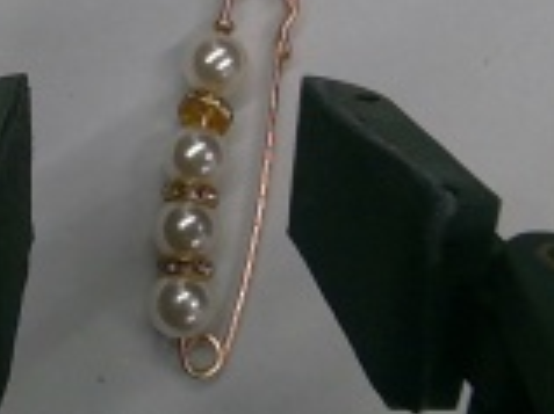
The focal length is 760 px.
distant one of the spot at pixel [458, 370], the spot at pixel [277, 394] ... the spot at pixel [277, 394]
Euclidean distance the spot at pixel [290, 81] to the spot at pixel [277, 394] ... 6 centimeters
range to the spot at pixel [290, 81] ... 15 centimeters
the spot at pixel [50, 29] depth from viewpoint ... 14 centimeters
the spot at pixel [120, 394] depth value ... 14 centimeters
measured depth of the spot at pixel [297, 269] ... 14 centimeters
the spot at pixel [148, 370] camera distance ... 14 centimeters
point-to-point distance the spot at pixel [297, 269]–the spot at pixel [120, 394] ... 4 centimeters
